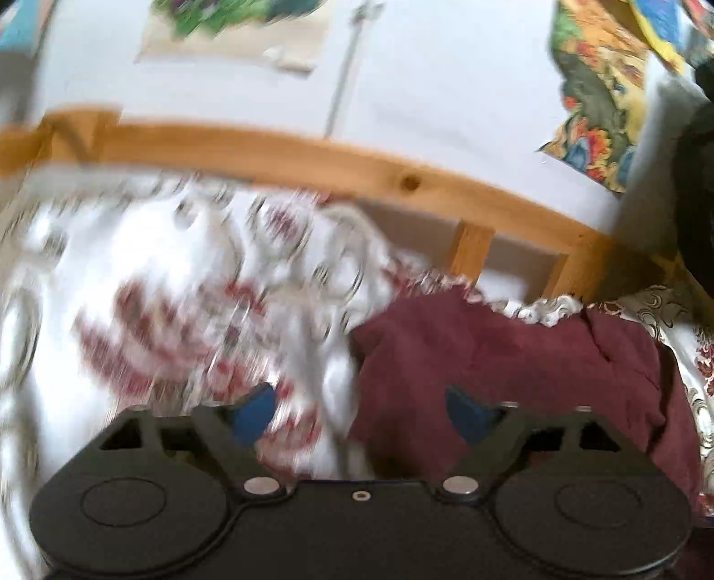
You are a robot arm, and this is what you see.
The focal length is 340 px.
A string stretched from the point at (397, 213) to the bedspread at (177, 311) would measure 290 millimeters.
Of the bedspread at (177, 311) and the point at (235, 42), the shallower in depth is the bedspread at (177, 311).
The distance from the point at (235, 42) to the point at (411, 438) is 475 millimeters.
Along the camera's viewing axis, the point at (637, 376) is 296 millimeters out.
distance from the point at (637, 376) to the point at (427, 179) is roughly 353 millimeters
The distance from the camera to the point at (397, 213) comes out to 406 millimeters.
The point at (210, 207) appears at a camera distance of 257 millimeters.
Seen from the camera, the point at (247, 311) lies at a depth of 236 millimeters.
